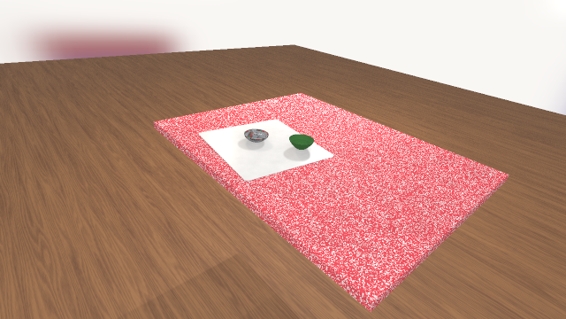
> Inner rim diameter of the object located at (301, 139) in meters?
Around 0.08 m.
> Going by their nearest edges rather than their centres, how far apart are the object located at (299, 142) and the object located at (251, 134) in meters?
Around 0.08 m.
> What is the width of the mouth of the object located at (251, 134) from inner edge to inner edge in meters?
Around 0.08 m.
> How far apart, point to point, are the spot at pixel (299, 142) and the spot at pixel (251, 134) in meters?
Around 0.18 m.
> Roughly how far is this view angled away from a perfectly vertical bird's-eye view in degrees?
Around 61 degrees.
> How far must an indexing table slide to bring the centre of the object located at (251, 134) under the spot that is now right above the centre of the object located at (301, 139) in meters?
Around 0.16 m.
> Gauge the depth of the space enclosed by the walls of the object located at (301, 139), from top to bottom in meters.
Around 0.03 m.
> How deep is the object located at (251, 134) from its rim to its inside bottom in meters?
Around 0.02 m.
